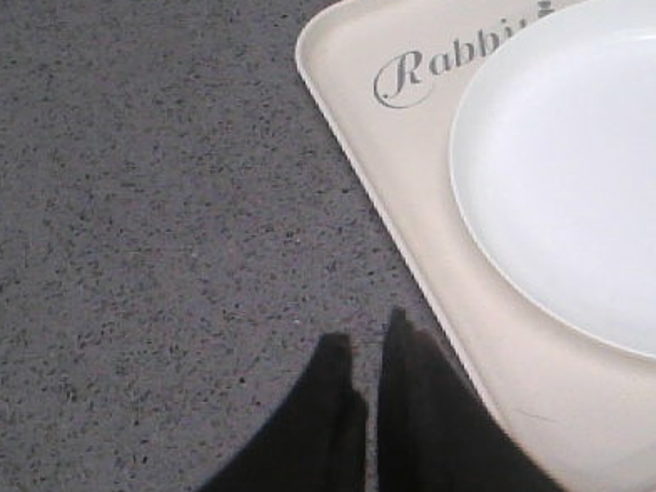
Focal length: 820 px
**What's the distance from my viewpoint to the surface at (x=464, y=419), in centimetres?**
Roughly 9.2 centimetres.

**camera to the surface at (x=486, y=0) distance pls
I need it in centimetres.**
Close to 40.2 centimetres.

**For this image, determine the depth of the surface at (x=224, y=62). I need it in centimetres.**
41.0 centimetres.

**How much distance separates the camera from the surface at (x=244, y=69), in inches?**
It's about 15.9 inches away.

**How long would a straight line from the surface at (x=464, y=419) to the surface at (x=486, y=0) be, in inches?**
I get 13.7 inches.

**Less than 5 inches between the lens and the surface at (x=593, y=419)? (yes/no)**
No.

